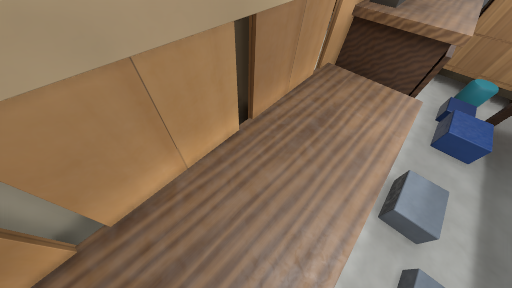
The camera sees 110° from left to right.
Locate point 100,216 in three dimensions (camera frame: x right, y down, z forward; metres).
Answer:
(-0.427, 0.199, 0.496)

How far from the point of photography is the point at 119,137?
41.4cm

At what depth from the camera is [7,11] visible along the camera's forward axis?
18.7 cm

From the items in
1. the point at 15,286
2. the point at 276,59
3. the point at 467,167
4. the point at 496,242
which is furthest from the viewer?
the point at 467,167

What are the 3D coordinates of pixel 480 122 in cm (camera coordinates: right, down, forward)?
(299.0, -28.6, 240.7)

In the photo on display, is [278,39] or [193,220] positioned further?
[278,39]

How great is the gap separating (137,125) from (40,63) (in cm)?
21.5

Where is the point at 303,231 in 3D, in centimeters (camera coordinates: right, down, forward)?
(14.8, 27.2, 56.2)

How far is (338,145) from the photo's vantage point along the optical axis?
77.7cm

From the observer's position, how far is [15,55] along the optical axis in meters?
0.206

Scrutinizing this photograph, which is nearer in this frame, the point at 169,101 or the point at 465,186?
the point at 169,101

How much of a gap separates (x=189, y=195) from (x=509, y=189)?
11.832 ft

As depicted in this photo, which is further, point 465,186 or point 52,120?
point 465,186

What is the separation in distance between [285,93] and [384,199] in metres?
1.865

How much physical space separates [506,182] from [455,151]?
0.616m

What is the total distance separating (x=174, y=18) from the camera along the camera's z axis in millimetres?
309

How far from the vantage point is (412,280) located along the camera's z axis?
1.433m

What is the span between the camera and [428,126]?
275.1 centimetres

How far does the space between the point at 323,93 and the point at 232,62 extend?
631 millimetres

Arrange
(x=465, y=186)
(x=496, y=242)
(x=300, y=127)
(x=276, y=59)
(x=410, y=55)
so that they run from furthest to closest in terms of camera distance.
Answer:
(x=465, y=186) > (x=496, y=242) > (x=410, y=55) > (x=300, y=127) > (x=276, y=59)

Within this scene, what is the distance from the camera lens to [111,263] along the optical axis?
19.36 inches

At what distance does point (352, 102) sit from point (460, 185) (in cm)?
237.7

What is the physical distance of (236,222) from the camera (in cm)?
56.9
